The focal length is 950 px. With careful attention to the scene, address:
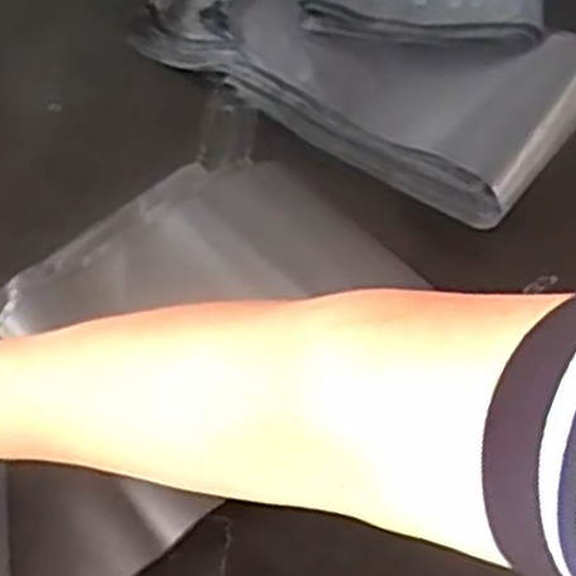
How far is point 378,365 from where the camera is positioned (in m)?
0.345

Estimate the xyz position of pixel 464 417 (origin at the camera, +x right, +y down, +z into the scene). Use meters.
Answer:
(0.061, 0.045, 0.330)

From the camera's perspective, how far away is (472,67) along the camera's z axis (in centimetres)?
74.9

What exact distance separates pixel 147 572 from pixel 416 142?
36.1cm

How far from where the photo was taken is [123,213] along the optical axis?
756mm

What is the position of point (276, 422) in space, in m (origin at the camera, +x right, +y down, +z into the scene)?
(-0.004, 0.051, 0.363)

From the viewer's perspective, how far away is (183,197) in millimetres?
733

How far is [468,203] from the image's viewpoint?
718mm

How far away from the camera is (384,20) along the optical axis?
78.2cm

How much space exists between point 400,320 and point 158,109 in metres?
0.541

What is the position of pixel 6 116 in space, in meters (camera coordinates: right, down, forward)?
(-0.246, -0.151, 0.836)

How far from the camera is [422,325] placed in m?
0.343

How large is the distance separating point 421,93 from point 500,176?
4.16 inches

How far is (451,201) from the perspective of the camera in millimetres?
724

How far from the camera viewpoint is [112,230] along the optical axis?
0.741m

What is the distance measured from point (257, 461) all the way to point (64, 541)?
8.80 inches

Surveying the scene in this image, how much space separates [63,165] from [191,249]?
203 millimetres

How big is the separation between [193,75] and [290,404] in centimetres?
53.9
